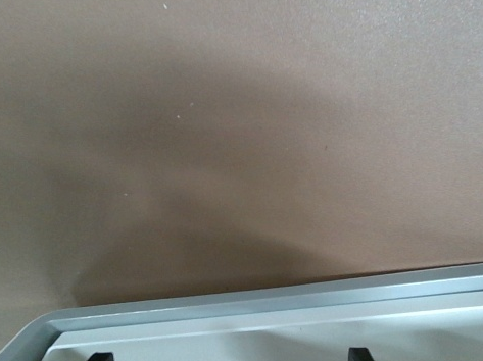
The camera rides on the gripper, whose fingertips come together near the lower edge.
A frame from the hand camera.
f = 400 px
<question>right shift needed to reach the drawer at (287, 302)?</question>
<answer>yes</answer>
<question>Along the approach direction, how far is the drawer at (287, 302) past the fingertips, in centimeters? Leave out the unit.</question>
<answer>3.5</answer>
